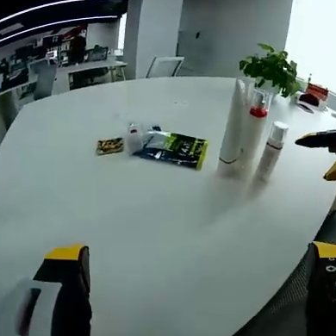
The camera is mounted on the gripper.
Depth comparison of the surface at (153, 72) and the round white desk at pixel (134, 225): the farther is the surface at (153, 72).
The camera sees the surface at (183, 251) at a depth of 22 centimetres.
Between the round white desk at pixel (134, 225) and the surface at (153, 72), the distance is 123 centimetres.
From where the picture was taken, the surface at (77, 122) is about 53 centimetres away.
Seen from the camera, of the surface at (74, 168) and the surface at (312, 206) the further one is the surface at (74, 168).
